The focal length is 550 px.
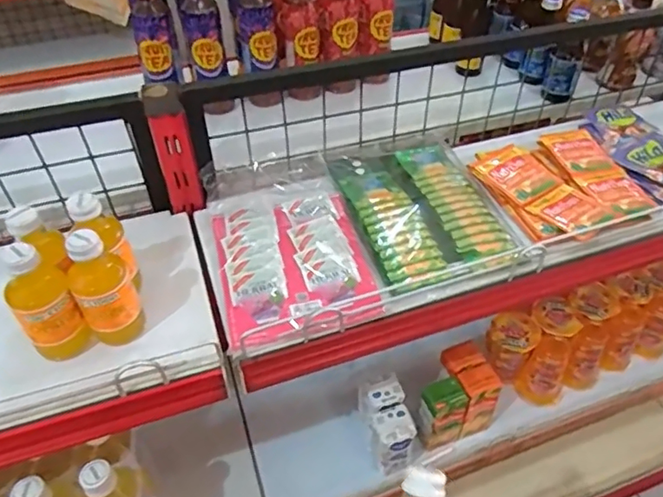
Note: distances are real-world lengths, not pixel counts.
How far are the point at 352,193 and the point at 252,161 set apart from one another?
14.2cm

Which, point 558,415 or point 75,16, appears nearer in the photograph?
point 558,415

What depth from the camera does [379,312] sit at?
0.567 metres

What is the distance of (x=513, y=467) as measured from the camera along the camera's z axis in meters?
1.093

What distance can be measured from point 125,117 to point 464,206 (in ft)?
1.330

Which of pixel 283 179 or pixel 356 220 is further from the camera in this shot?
pixel 283 179

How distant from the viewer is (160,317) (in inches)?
22.94

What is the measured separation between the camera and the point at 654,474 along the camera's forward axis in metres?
1.109

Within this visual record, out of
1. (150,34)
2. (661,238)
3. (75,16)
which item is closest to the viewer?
(661,238)

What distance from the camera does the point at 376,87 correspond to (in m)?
0.945

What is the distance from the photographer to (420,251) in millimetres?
622

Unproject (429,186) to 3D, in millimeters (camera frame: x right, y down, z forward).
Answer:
(124, -78, 693)

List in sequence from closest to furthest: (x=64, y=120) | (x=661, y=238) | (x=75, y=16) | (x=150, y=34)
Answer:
1. (x=64, y=120)
2. (x=661, y=238)
3. (x=150, y=34)
4. (x=75, y=16)

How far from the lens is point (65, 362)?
0.556 m

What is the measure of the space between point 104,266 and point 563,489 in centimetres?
98.7

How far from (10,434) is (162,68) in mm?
511

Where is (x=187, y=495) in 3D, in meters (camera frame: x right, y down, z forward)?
(-0.191, 0.329, 0.747)

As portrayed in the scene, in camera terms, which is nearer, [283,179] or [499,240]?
[499,240]

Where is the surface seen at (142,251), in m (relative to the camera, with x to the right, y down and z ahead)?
(-0.215, 0.004, 0.640)

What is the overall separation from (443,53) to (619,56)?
1.149 feet

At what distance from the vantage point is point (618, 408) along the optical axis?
2.680ft

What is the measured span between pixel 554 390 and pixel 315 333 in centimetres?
46.2

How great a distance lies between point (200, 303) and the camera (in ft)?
1.943
